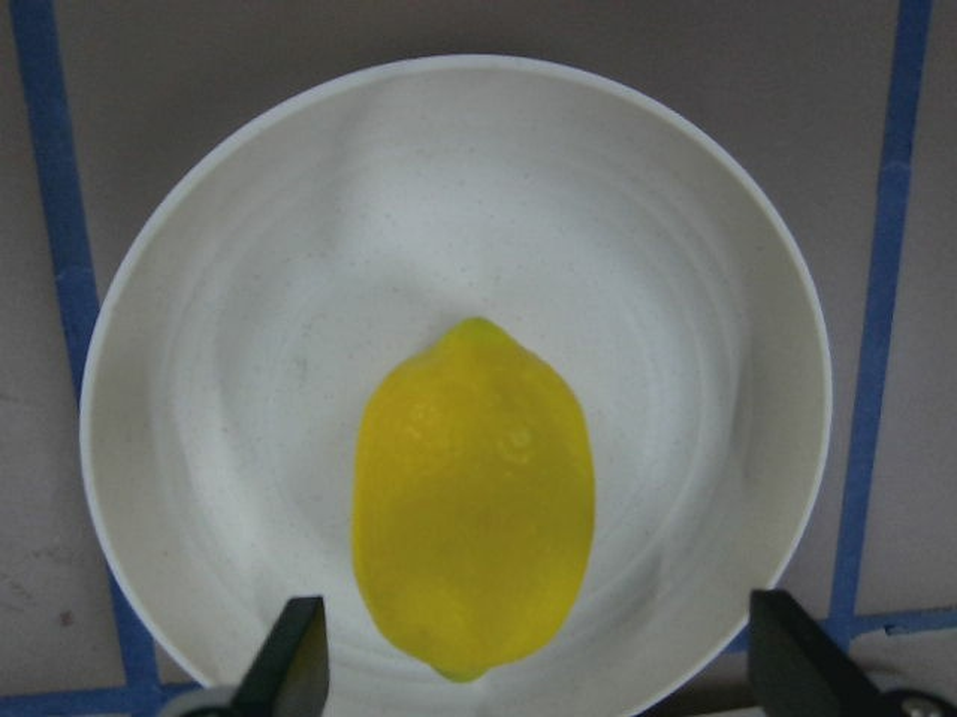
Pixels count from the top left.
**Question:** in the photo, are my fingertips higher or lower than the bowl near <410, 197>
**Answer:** lower

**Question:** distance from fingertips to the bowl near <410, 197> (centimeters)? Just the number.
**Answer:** 10.8

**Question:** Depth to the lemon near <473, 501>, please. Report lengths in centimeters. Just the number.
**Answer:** 14.8

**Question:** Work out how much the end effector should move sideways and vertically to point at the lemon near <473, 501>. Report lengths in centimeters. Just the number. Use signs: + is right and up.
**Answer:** [-1.4, +2.8]

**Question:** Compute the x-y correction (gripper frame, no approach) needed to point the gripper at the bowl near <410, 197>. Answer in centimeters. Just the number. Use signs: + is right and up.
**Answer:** [-3.1, +9.7]

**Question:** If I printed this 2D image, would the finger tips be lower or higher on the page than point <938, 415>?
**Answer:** lower

